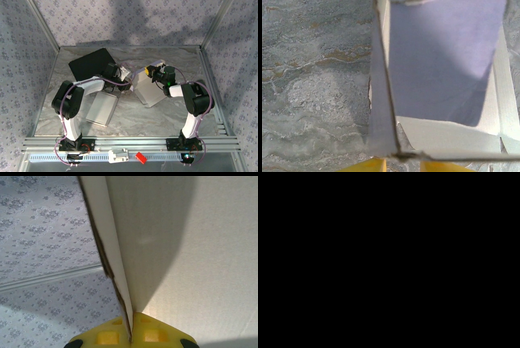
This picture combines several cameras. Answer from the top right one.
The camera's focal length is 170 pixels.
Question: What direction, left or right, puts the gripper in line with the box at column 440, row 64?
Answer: right

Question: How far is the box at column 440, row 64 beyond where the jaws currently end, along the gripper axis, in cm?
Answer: 13.5 centimetres

